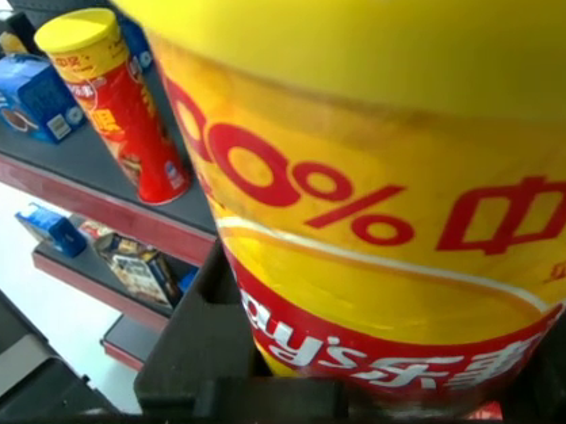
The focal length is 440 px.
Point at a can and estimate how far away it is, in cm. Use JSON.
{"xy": [81, 42], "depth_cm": 37.6}
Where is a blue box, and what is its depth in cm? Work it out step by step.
Location: (22, 88)
Edge pixels: (1, 60), (60, 140)
Span in pixels = sqrt((60 - 1)^2 + (140 - 60)^2) = 99 px
Real span: about 14.0 cm
Distance = focal length * real span / span in pixels = 440 * 14.0 / 99 = 62.2 cm
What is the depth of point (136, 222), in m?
0.537
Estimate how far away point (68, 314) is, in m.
1.600
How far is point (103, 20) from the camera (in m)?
0.395
